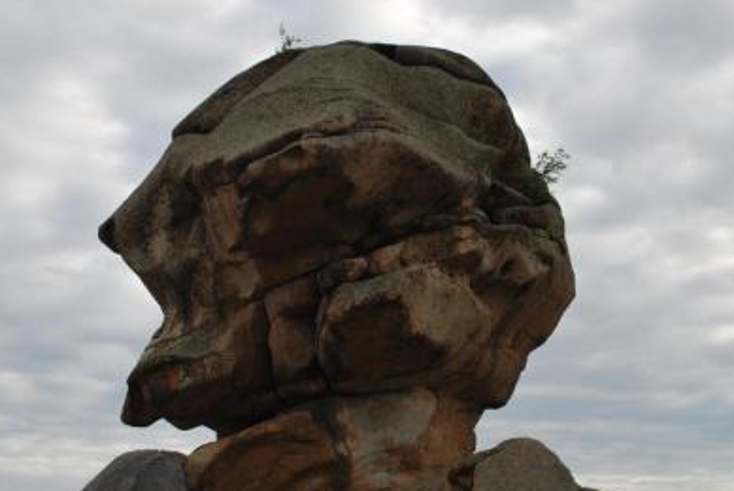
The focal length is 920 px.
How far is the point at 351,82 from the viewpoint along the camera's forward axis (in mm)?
21404

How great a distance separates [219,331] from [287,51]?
782 cm

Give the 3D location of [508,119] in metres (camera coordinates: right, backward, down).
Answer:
(3.79, -24.93, -3.37)

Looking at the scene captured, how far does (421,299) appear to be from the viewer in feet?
66.2

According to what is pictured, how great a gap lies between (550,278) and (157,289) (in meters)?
10.3

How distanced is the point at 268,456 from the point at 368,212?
20.2 feet

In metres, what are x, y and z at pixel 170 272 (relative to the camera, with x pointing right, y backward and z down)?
(-5.00, -23.17, 0.69)

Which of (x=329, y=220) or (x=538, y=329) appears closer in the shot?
(x=329, y=220)

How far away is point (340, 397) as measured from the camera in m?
21.8

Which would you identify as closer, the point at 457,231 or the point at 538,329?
the point at 457,231

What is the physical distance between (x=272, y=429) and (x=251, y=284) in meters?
3.45

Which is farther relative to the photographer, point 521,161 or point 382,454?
point 521,161

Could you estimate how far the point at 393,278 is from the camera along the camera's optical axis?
66.0ft

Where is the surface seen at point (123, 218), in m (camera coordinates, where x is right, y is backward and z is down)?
(-6.50, -24.28, -0.73)

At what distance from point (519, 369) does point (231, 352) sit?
8236 millimetres

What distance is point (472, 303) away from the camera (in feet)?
70.1

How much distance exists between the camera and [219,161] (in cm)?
2057

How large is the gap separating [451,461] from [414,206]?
20.8ft

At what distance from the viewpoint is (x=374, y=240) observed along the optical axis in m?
21.5

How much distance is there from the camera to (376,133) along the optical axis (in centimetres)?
1960

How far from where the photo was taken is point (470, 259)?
21.3m
